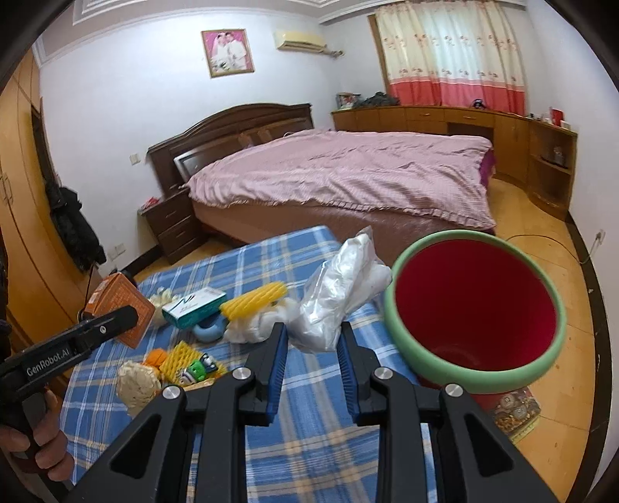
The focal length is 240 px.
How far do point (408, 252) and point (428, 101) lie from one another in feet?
10.09

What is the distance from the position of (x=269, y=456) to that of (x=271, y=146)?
2.31 m

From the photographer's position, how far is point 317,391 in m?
0.20

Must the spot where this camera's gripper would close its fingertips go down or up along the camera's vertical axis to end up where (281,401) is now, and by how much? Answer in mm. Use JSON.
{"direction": "down", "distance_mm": 90}

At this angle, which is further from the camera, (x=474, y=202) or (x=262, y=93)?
(x=262, y=93)

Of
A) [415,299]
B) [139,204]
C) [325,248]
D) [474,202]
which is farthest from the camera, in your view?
[139,204]

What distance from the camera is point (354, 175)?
850 mm

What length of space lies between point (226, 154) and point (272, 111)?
855mm

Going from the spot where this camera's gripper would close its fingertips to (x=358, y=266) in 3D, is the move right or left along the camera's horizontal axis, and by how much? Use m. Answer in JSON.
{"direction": "right", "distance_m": 0.024}

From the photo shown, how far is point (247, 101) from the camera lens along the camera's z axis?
6.787 feet

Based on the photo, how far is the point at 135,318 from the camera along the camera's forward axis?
14.8 cm

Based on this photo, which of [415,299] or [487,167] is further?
[487,167]

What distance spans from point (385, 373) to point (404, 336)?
0.16 meters

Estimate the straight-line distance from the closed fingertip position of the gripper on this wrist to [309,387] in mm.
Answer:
111

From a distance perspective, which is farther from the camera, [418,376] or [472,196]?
[472,196]

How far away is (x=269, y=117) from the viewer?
2.29 metres

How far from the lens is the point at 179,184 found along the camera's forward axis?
1848mm

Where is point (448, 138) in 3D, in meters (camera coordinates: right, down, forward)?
(1.095, -1.034, 1.437)

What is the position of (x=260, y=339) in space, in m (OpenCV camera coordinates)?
(-0.056, 0.079, 0.252)

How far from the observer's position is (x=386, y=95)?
245.2 cm

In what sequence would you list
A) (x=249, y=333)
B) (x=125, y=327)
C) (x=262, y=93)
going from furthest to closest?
(x=262, y=93) → (x=249, y=333) → (x=125, y=327)

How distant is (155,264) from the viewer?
184.5cm

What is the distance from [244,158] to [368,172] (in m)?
1.38

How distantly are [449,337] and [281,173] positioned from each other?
3.649ft

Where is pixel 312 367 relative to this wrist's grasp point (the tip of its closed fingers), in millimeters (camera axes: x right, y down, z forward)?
(1, 64, 97)

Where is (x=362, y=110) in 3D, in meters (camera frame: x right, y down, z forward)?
(0.707, -2.174, 2.670)

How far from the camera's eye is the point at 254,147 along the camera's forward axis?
6.728 ft
